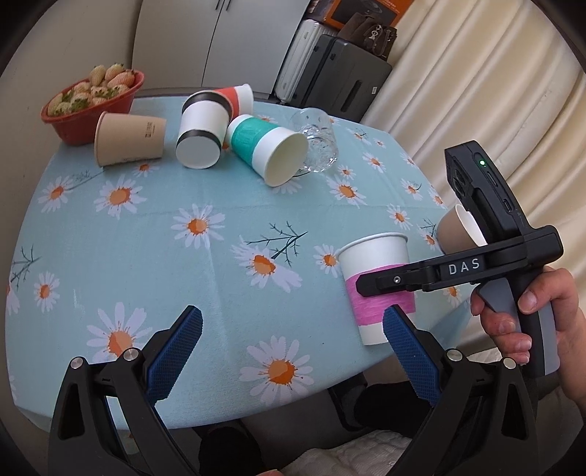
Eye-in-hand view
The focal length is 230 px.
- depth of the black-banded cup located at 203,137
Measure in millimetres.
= 211
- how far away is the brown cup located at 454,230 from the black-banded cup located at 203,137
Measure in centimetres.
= 38.8
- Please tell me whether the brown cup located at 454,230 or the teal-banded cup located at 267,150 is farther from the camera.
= brown cup
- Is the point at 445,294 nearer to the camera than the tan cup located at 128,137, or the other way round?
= tan cup located at 128,137
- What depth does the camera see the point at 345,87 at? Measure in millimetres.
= 971
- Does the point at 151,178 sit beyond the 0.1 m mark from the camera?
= yes
